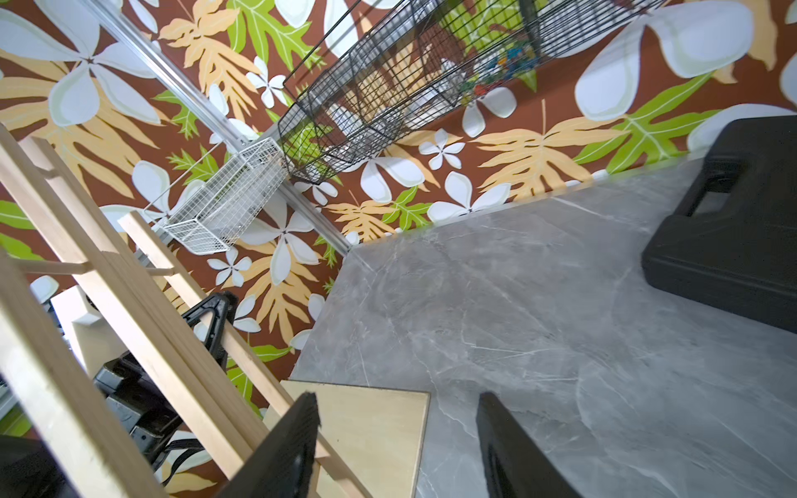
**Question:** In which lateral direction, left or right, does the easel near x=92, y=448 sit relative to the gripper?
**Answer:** That's left.

